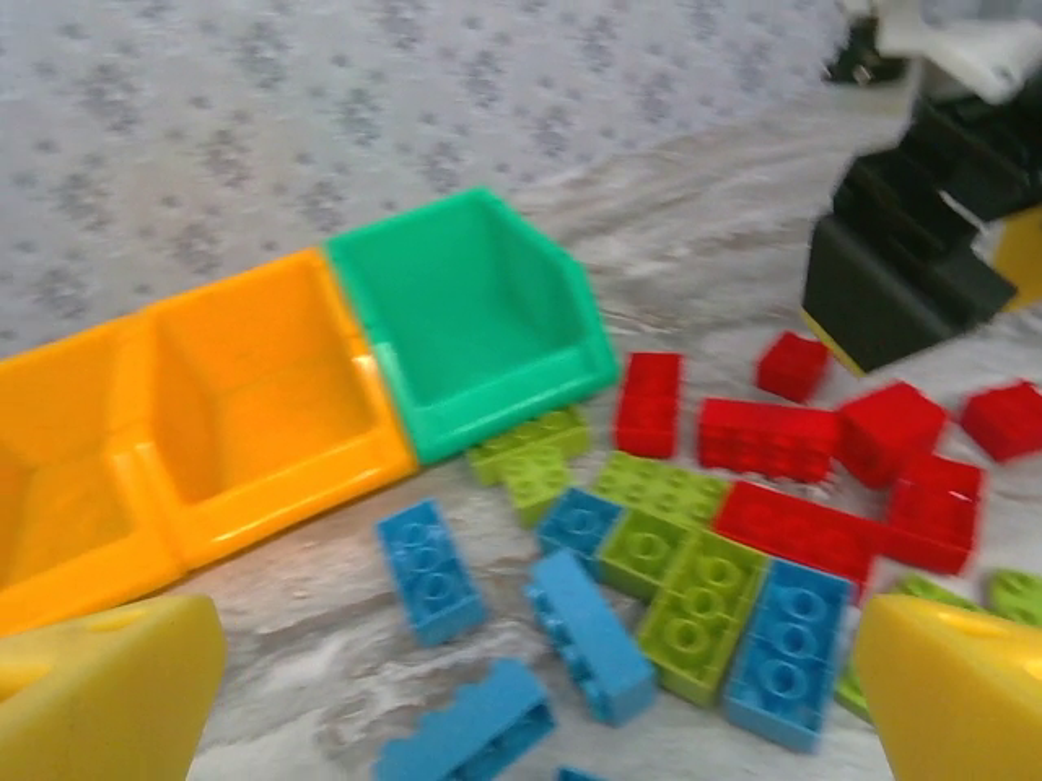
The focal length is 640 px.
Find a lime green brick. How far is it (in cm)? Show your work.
Position in the image: (562, 430)
Opposite edges: (471, 465), (587, 426)
Apparent size = √((587 − 471)² + (465 − 426)²) = 122 px
Real size ≈ 6.4 cm
Distance = focal length × real size ÷ apparent size = 640 × 6.4 ÷ 122 = 33.6 cm
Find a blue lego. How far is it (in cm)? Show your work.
Position in the image: (606, 663)
Opposite edges: (544, 558), (637, 714)
Apparent size = √((637 − 544)² + (714 − 558)²) = 182 px
Real size ≈ 6.9 cm
Distance = focal length × real size ÷ apparent size = 640 × 6.9 ÷ 182 = 24.3 cm
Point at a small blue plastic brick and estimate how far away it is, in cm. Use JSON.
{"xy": [443, 602], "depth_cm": 27.8}
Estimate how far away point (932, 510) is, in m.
0.268
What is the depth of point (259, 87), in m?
0.511
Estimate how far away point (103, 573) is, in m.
0.296
